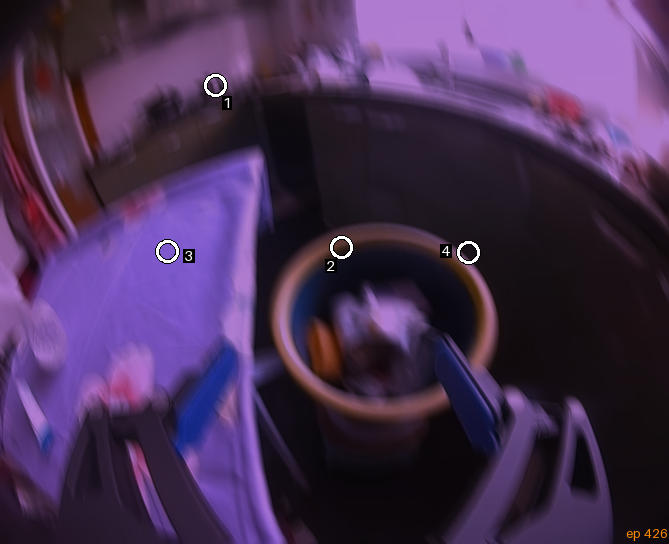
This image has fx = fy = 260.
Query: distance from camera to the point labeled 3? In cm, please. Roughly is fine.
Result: Seen from the camera, the point labeled 3 lies at a depth of 29 centimetres.
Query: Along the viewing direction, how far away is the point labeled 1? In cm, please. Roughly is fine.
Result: The depth of the point labeled 1 is 141 centimetres.
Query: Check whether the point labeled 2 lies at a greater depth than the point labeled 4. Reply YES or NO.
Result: NO.
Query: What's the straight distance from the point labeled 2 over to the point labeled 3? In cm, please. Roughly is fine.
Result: A straight line from the point labeled 2 to the point labeled 3 would be 23 centimetres long.
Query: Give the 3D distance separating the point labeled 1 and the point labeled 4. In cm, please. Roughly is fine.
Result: The direct distance between the point labeled 1 and the point labeled 4 works out to 204 centimetres.
